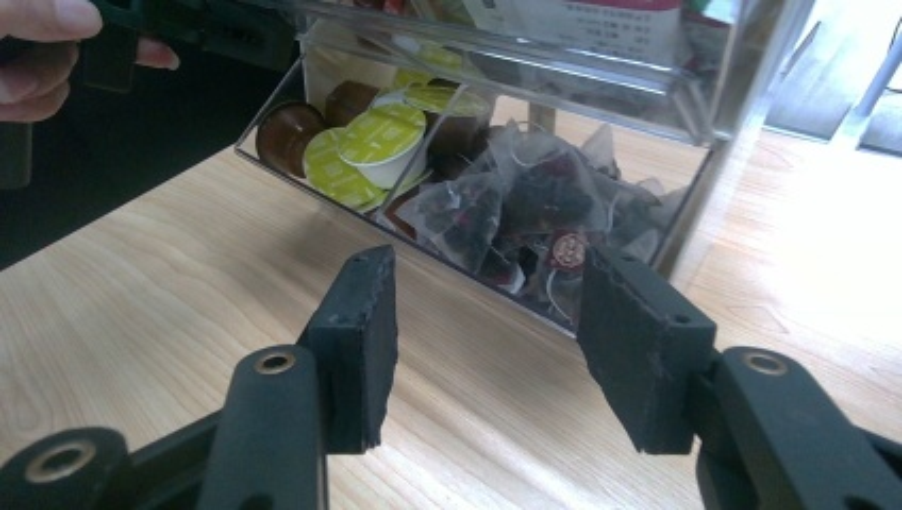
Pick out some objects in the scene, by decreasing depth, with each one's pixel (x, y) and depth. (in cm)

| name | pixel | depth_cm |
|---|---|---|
| brown coffee capsule | [352, 98] | 31.3 |
| brown coffee capsule | [284, 134] | 29.7 |
| clear plastic wrapped packet | [458, 219] | 23.3 |

